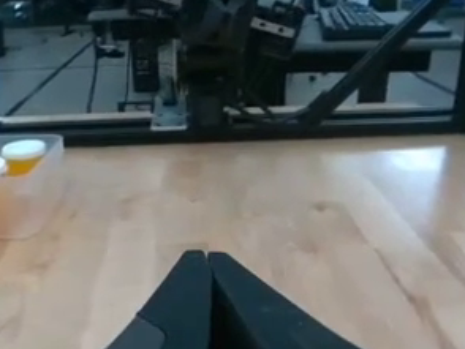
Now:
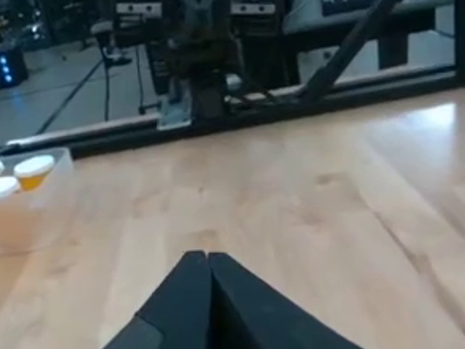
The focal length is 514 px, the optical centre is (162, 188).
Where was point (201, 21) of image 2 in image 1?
[223, 25]
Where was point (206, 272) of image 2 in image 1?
on the gripper
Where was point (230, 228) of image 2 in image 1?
[223, 244]
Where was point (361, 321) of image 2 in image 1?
out of view
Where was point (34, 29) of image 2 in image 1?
[16, 6]
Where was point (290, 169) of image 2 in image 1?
[286, 191]
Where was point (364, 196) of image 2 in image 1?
[362, 230]
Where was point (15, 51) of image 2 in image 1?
out of view
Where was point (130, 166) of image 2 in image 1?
[119, 163]
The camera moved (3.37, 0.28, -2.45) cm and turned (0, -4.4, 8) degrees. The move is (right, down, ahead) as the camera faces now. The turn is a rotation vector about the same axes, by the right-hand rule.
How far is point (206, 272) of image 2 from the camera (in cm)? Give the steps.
Same point in image 1: it moves with the camera, so can't triangulate
Depth by eye ≈ 9.5 cm
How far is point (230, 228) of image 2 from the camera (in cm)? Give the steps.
Same point in image 1: (223, 244)
Lens distortion: small
Corrected for the turn = (223, 244) rotated by (0, 4.4, -8) degrees = (271, 233)
Parallax in x = 271 - 230 = 41 px
Pixels from centre = 271 - 162 = 109 px
Depth = (focal length * move right - pixels from centre * move ahead) / parallax = (514 * 3.37 - 109 * (-2.45)) / 41 = (1732.18 - (-267.05)) / 41 = 1999.23 / 41 = 48.8 cm
